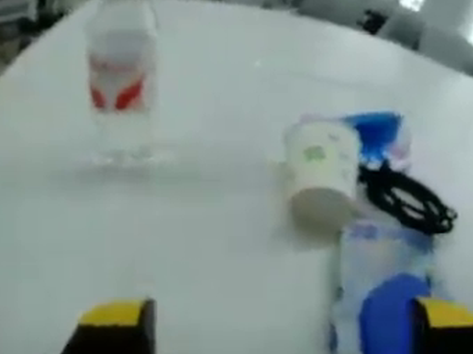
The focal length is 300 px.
The paper cup seen at 320,147 lies at roughly 24.6 cm from the camera.
The overall length of the paper cup seen at 320,147 works out to 9.5 cm.
The breadth of the paper cup seen at 320,147 is about 5.6 cm.
